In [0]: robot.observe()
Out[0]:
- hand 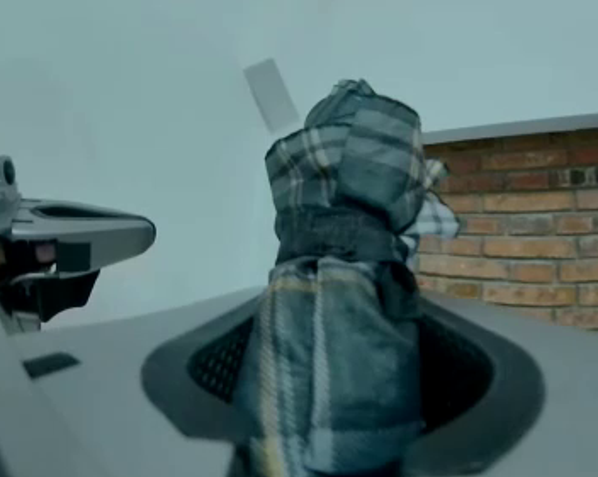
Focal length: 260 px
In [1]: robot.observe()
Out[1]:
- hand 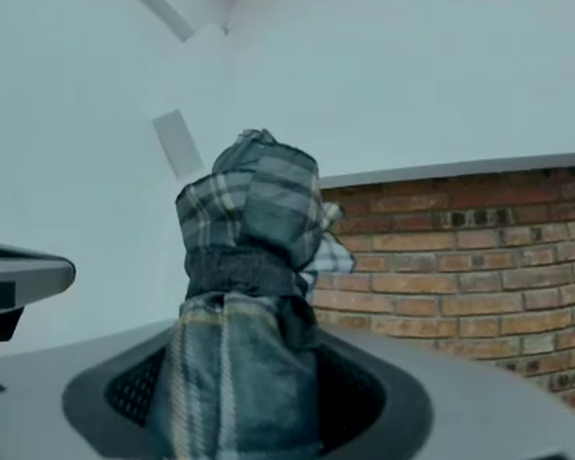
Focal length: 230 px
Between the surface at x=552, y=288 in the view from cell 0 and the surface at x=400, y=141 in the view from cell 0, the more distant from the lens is the surface at x=552, y=288 in the view from cell 0.
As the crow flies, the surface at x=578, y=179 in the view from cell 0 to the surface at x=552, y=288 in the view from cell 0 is 28.1 centimetres.
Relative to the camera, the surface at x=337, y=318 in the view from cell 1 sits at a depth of 68.7 centimetres.
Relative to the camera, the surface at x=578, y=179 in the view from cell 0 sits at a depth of 40.1 centimetres.
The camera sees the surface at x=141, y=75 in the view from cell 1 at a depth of 62.6 centimetres.
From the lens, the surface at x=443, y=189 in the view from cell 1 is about 65.0 centimetres away.
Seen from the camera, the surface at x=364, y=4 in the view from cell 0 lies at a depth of 64.6 centimetres.
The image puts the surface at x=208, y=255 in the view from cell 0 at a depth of 73.8 centimetres.
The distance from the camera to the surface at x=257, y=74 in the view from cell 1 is 81.5 centimetres.
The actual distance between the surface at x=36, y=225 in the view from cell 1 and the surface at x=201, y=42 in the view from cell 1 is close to 88.8 centimetres.
